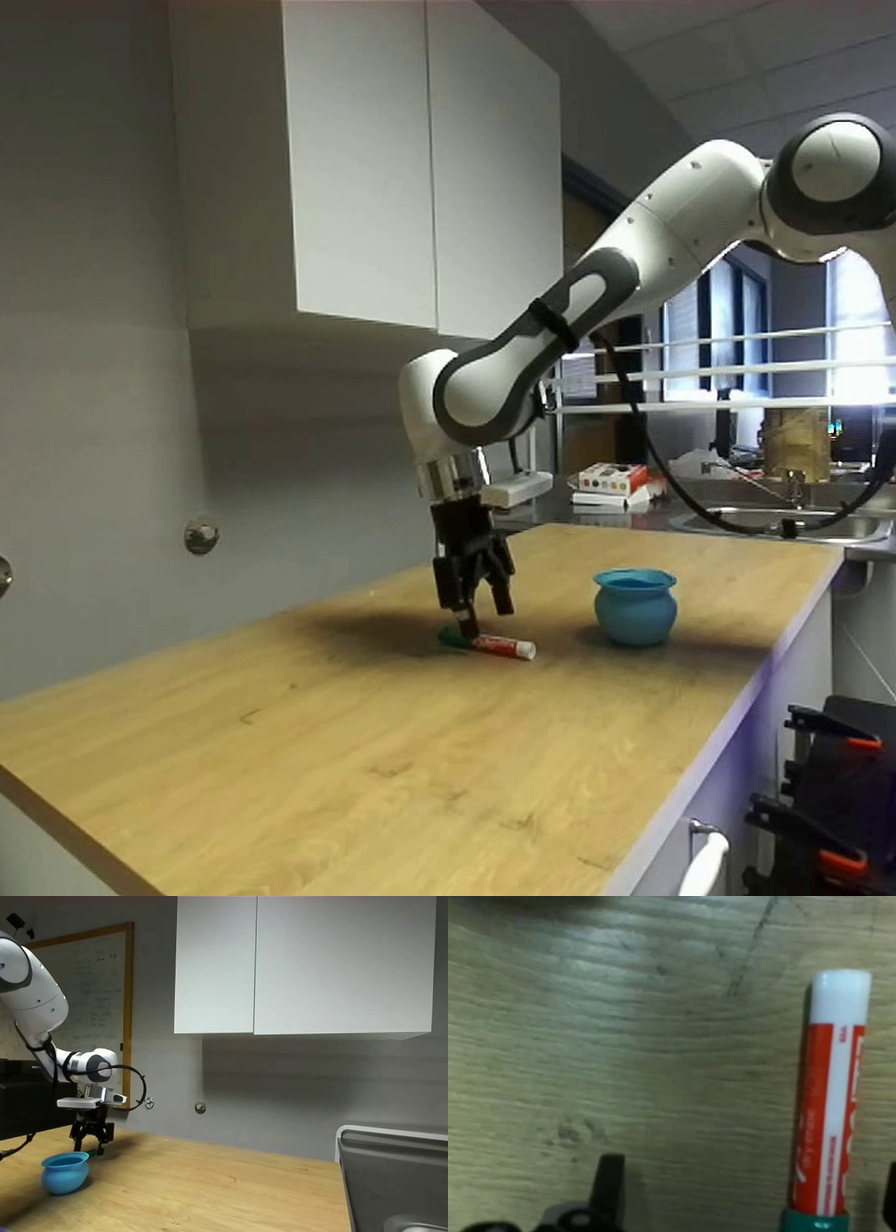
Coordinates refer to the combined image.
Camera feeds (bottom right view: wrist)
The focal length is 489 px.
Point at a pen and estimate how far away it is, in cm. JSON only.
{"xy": [826, 1110], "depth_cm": 16.2}
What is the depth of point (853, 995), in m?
0.160
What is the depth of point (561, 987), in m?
0.166
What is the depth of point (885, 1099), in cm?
17.5
